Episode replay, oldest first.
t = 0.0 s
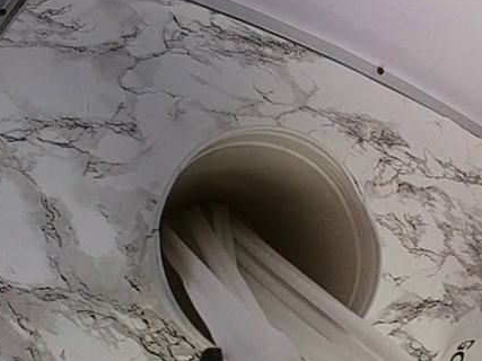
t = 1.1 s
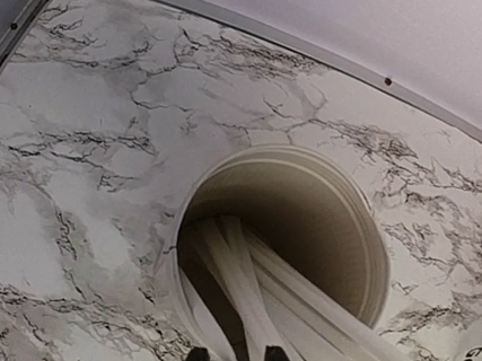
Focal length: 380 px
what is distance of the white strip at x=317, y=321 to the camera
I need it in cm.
approx. 16.3 centimetres
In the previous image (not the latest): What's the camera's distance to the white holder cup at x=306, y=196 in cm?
approx. 20.7 centimetres
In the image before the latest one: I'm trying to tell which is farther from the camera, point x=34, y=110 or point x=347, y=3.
point x=347, y=3
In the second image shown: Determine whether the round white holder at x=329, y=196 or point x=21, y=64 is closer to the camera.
the round white holder at x=329, y=196
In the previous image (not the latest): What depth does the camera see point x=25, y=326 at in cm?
approx. 24.3 centimetres
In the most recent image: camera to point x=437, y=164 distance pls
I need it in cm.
approx. 40.2 centimetres
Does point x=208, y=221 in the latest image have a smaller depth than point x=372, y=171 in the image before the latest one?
yep
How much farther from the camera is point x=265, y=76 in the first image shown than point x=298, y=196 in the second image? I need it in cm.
15.6 centimetres
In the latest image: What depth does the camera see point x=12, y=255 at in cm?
approx. 26.4 centimetres
